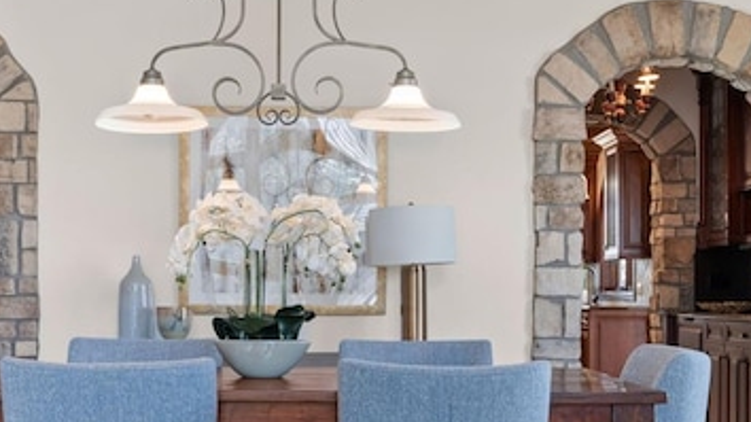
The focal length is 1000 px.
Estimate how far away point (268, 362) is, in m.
3.045
